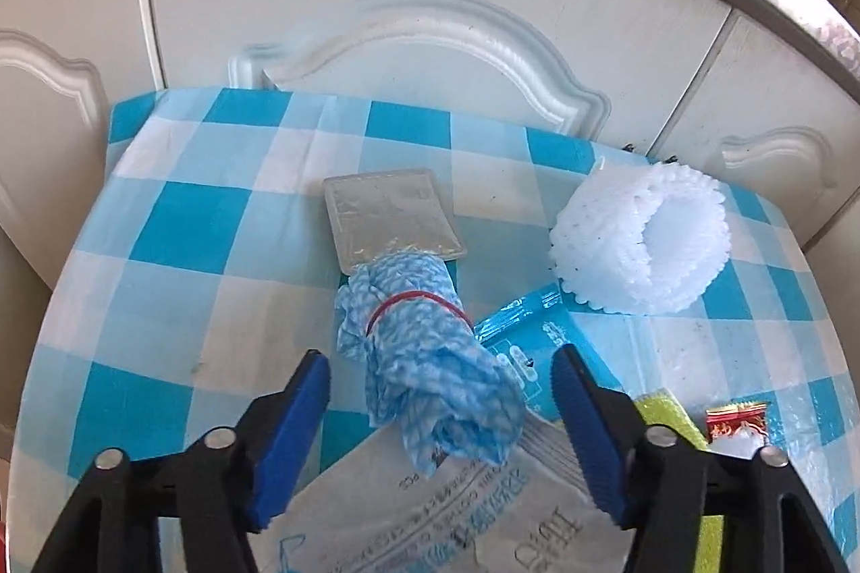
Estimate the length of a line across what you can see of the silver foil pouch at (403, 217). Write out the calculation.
True size ~ 6.3 cm
Opposite edges: (331, 227), (450, 211)
Apparent size = sqrt((450 - 331)**2 + (227 - 211)**2) = 120 px
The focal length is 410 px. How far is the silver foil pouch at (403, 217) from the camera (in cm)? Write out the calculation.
Depth = focal length * true size / apparent size = 410 * 6.3 / 120 = 21.5 cm
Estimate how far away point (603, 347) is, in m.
0.199
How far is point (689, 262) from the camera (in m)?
0.160
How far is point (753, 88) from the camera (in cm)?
26.5
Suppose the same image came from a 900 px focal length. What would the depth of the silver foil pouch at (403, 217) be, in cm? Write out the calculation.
Depth = focal length * true size / apparent size = 900 * 6.3 / 120 = 47.2 cm
